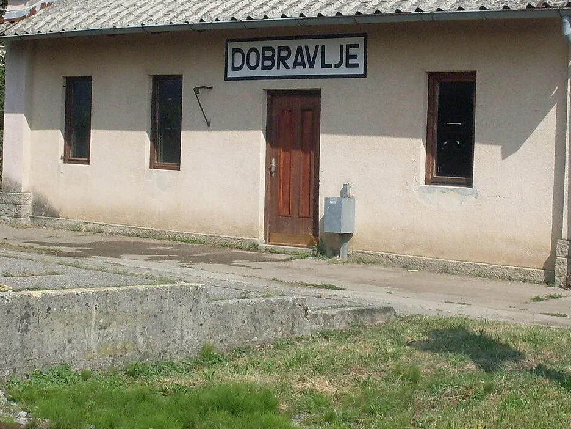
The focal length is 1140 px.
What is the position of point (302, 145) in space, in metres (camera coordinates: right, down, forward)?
(0.26, -1.03, 16.96)

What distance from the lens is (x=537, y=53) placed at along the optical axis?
1425 centimetres

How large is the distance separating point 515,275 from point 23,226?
9623 millimetres

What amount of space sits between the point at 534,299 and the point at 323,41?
5438 mm

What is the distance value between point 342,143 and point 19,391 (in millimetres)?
9193

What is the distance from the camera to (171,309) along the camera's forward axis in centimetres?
922

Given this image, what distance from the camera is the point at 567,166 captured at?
13.9m

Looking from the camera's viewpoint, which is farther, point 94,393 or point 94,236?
point 94,236

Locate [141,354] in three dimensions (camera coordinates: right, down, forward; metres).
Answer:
(-1.14, 1.10, 9.01)

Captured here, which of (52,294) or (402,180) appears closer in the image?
(52,294)

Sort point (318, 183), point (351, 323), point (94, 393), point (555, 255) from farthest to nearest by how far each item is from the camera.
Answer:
1. point (318, 183)
2. point (555, 255)
3. point (351, 323)
4. point (94, 393)

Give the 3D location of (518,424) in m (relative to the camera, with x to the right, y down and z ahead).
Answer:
(1.42, 1.27, 6.92)

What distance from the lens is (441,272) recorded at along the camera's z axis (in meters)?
15.2

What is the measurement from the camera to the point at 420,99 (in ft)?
50.5

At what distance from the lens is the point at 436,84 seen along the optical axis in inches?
607

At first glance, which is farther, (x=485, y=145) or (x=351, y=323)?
(x=485, y=145)

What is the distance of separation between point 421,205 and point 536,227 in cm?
172

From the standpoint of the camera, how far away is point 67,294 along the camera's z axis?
857 cm

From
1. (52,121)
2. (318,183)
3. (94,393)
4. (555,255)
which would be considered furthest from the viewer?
(52,121)

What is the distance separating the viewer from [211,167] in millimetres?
17973

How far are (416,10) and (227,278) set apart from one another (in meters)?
4.26

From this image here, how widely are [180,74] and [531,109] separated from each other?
6464mm

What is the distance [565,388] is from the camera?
25.8 feet
